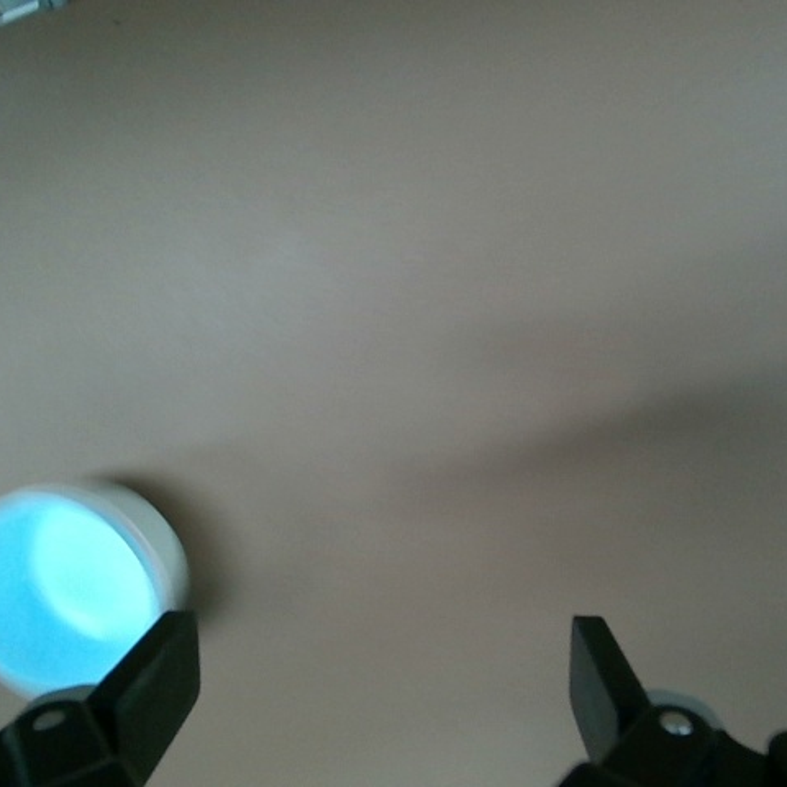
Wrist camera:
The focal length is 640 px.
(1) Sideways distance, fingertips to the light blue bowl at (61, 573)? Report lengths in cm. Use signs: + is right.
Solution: -22.5
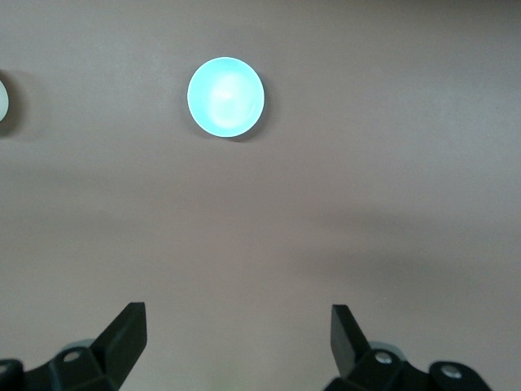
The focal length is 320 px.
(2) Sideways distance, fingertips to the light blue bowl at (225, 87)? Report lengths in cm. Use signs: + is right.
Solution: -4.8
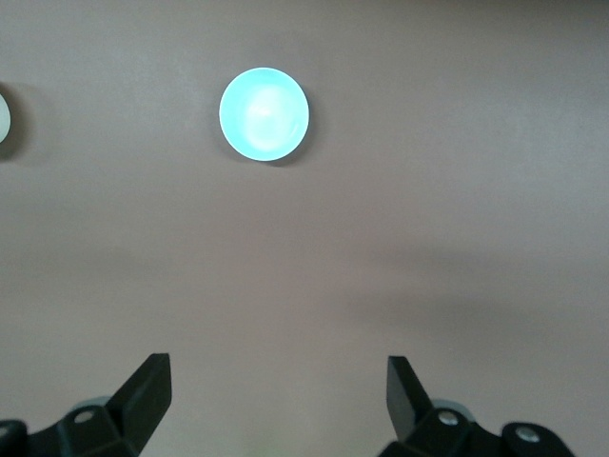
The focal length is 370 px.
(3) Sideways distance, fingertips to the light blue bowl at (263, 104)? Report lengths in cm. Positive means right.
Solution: -4.8
